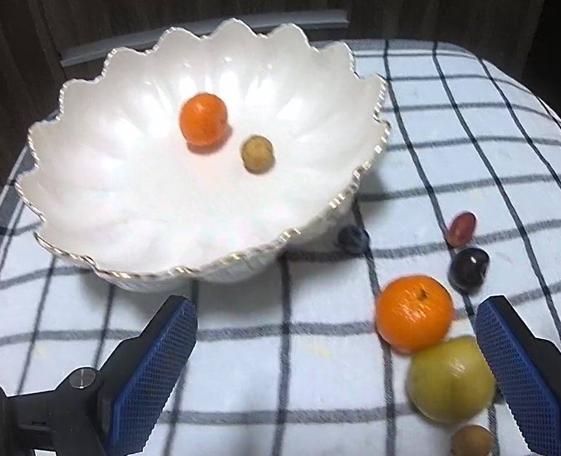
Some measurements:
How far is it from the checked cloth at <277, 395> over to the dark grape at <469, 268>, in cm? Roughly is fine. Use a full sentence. Measured in 3D, the distance from the checked cloth at <277, 395> to the dark grape at <469, 268> is 14 centimetres.
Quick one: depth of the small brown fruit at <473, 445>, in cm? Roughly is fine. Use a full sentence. Along the camera's viewing axis, the small brown fruit at <473, 445> is 15 centimetres out.
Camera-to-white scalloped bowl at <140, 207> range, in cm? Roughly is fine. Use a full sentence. The picture puts the white scalloped bowl at <140, 207> at a depth of 29 centimetres.
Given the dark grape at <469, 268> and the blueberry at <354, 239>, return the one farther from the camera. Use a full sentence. Ranking the dark grape at <469, 268> and the blueberry at <354, 239> by depth, the farther comes out as the blueberry.
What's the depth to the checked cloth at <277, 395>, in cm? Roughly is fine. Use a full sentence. From the lens, the checked cloth at <277, 395> is about 20 centimetres away.
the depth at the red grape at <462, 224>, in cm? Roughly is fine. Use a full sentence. The z-distance from the camera to the red grape at <462, 224> is 24 centimetres.
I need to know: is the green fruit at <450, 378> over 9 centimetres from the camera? yes
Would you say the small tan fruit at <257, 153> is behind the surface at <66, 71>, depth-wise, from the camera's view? no
